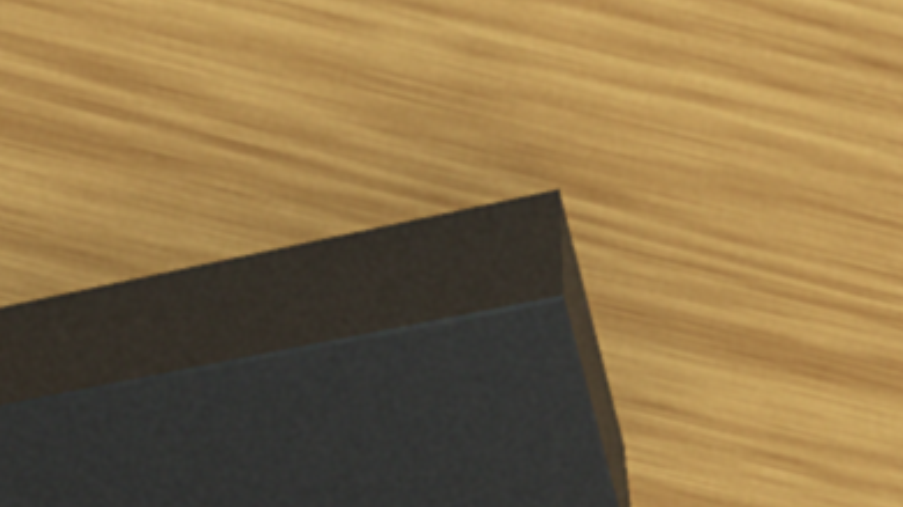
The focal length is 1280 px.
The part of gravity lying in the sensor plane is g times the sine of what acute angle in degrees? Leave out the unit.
29
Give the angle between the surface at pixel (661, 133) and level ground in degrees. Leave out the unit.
0
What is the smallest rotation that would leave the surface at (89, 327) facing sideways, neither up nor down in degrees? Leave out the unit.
0
